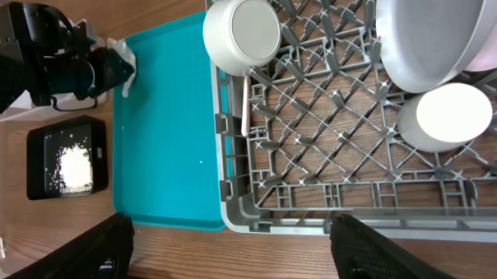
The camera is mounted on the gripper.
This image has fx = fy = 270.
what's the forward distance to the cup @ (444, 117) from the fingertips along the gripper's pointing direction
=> 6 inches forward.
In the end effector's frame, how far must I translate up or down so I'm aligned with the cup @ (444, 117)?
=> Move the gripper 1 inch down.
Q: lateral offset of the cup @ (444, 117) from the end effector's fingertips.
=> Best guess: 8 inches to the right.
